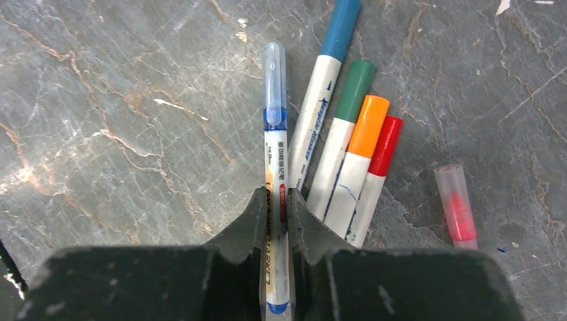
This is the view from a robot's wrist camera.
State the lateral offset of the red cap with respect to the gripper tips. Answer in inches. Reply in plain English. Answer: To line the gripper up with the red cap, it needs to move 2.2 inches right.
gripper axis vs the pink pen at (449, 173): inside 1 inch? Yes or no? Answer: No.
Forward distance along the gripper's axis, fingertips to the red cap? Answer in inches. Reply in plain English. Answer: Looking down the gripper's axis, the fingertips are behind the red cap by 0.9 inches.
